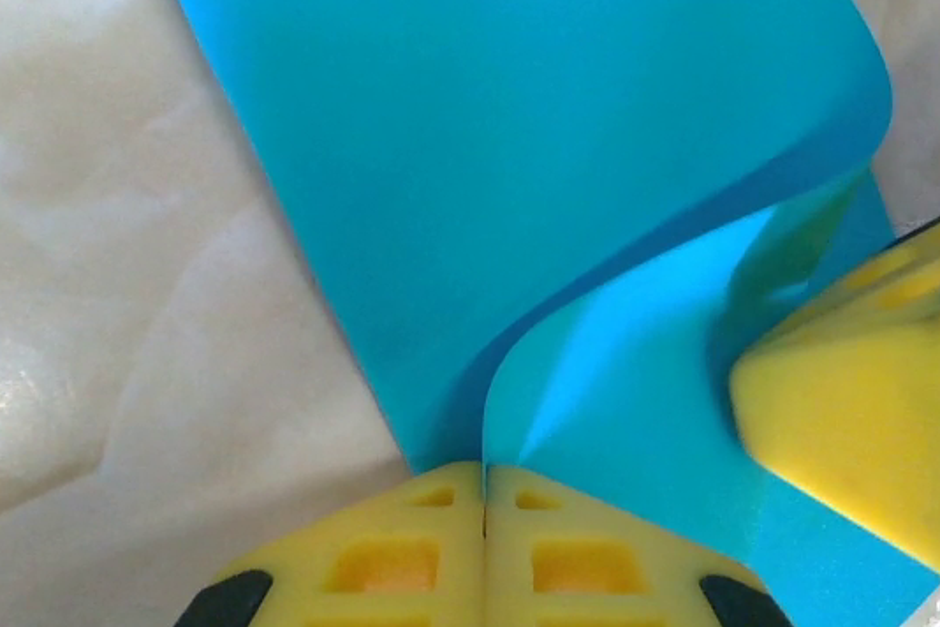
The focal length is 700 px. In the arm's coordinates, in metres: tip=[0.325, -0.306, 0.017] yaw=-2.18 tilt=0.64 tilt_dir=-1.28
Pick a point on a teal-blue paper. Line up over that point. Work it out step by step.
Teal-blue paper: pixel (520, 53)
Spot straight below the gripper: (480, 498)
Offset right in the image: about 0.005 m
Offset up in the image: about 0.062 m
Image right, in the arm's axes = (cos(yaw), sin(yaw)) = (cos(-2.18), sin(-2.18)) = (-0.572, -0.820)
Image up, in the arm's axes = (-sin(yaw), cos(yaw)) = (0.820, -0.572)
Move = offset right * image right + offset up * image up = 0.005 * (-0.572, -0.820) + 0.062 * (0.820, -0.572) = (0.048, -0.040) m
New position = tip + move = (0.325, -0.306) + (0.048, -0.040) = (0.373, -0.346) m
Distance to move = sqrt(0.048^2 + (-0.040)^2) = 0.062 m
Lined up before the move (within 0.02 m)? 0.062 >= 0.02, so no
